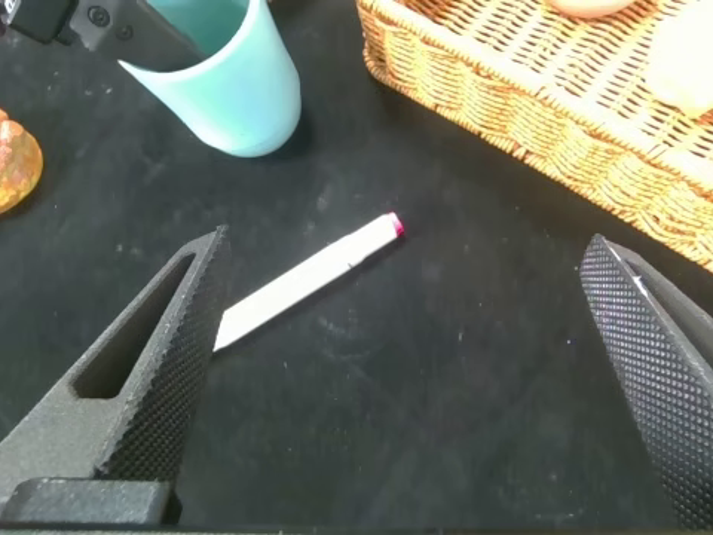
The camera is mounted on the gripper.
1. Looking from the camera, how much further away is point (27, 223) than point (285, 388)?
6.6cm
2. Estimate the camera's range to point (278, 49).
26.1cm
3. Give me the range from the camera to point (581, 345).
25.0cm
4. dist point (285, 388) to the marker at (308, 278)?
6.3cm
